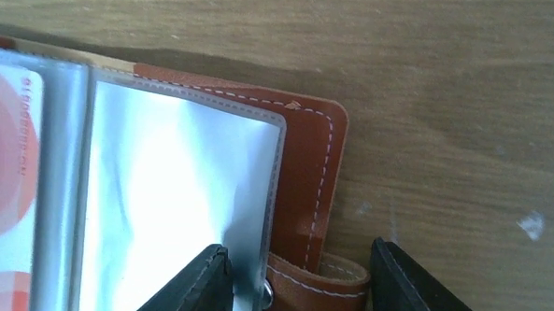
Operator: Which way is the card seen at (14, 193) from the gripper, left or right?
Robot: It's left for the card seen at (14, 193).
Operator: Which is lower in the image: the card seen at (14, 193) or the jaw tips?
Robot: The jaw tips are lower in the image.
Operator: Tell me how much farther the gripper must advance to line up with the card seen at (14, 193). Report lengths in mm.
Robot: Approximately 13 mm.
